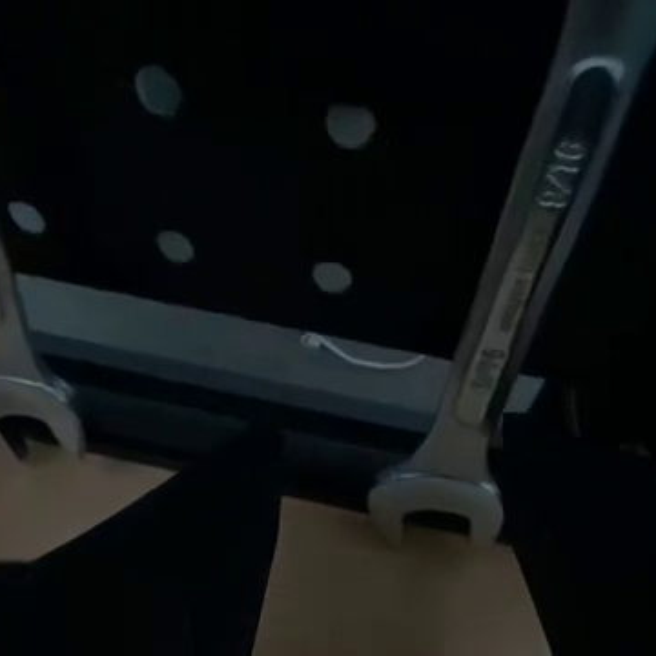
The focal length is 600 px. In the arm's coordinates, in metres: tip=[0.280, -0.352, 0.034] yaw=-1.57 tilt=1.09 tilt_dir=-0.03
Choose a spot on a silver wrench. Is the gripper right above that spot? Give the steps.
Silver wrench: pixel (613, 28)
Going straight down, the gripper lands at: (374, 494)
Offset right in the picture ≈ 0.021 m
Offset up in the picture ≈ 0.016 m
Picture right, in the arm's axes = (cos(yaw), sin(yaw)) = (cos(-1.57), sin(-1.57)) = (0.001, -1.000)
Picture up, in the arm's axes = (-sin(yaw), cos(yaw)) = (1.000, 0.001)
Move = offset right × picture right + offset up × picture up = 0.021 × (0.001, -1.000) + 0.016 × (1.000, 0.001) = (0.016, -0.021) m
New position = tip + move = (0.280, -0.352) + (0.016, -0.021) = (0.296, -0.373) m
Length of the move = √(0.016² + (-0.021)²) = 0.026 m
Lined up (within 0.02 m)? 0.026 ≥ 0.02, so no
